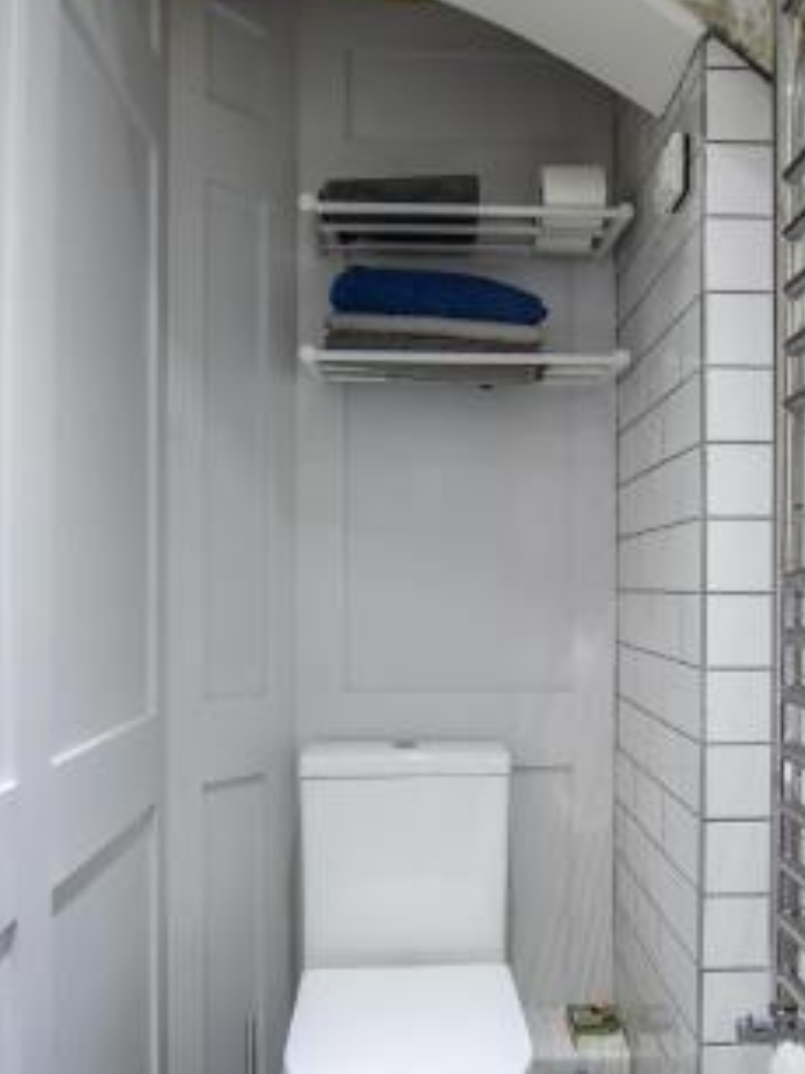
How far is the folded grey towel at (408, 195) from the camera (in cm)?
181.2
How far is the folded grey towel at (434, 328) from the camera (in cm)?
186.2
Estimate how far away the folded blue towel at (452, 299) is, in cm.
185.1
